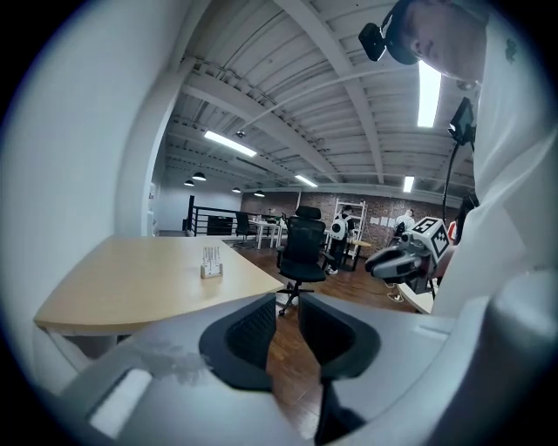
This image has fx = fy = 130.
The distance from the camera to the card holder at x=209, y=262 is 0.54 m.
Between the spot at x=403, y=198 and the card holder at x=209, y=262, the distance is 4.98 m.
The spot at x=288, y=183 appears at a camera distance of 5.36 m.
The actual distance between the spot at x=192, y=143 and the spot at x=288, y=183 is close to 3.79 m.
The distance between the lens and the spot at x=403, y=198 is 3.21 m.
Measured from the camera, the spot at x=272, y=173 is 5.12 m away.
